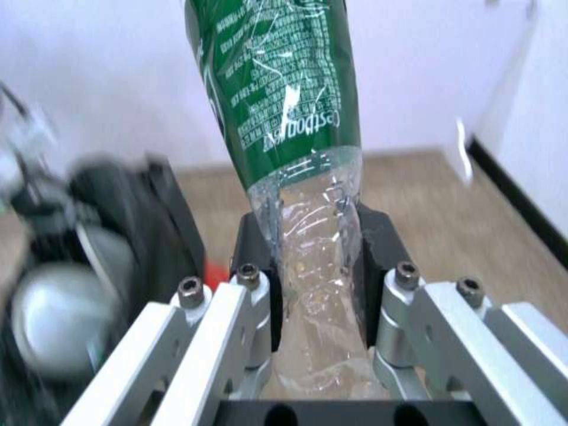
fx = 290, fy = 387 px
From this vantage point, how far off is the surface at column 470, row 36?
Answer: 85.2 cm
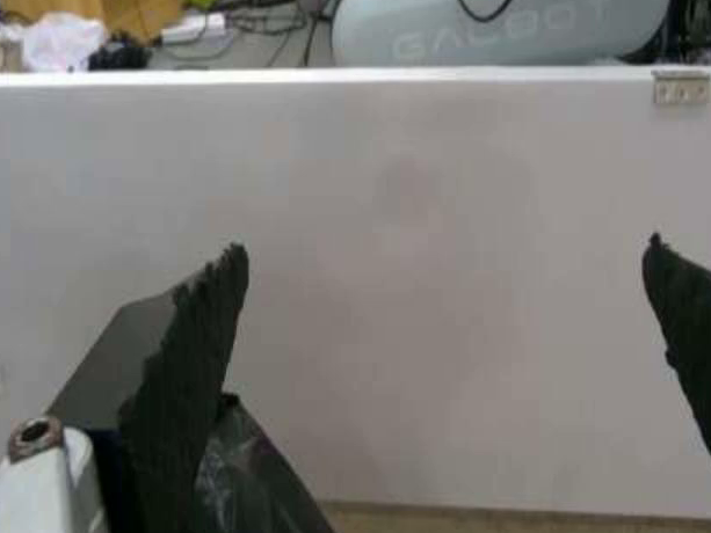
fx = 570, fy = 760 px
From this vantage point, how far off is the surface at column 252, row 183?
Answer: 54.9 cm
